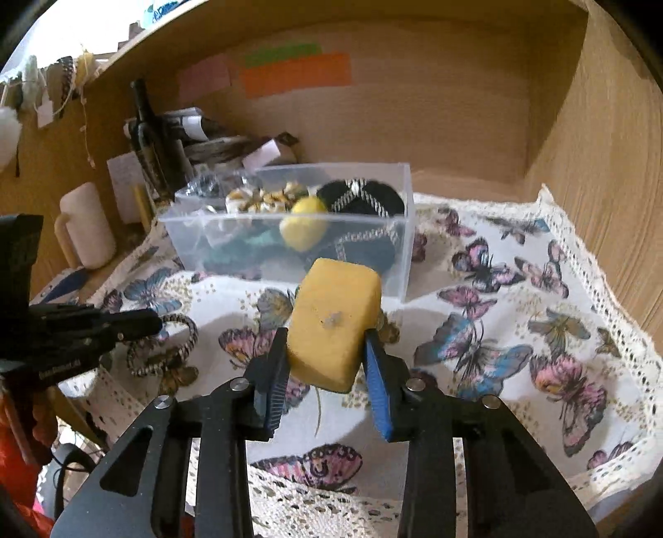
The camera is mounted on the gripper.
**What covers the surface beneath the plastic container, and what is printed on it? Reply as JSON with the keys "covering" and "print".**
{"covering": "white cloth with a lace edge", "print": "butterflies"}

**Relative to the camera, is the spot at pixel (222,296) farther off than the yellow sponge at (335,319)? (yes/no)**
Yes

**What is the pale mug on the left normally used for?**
Drinking hot drinks

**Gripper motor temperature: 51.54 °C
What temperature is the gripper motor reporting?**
51.54 °C

**How far does the dark bottle at (144,124) lie from the point of view of this shot? Use centimeters. Round it. Spell it out.**
Twenty-eight centimetres

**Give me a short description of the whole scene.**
A gripper with black jaws holds a yellow block above a butterfly-patterned cloth with lace trim. Behind it, a clear plastic container full of assorted items stands in a wooden nook. A dark bottle, a pale mug and other odds and ends are off to the left.

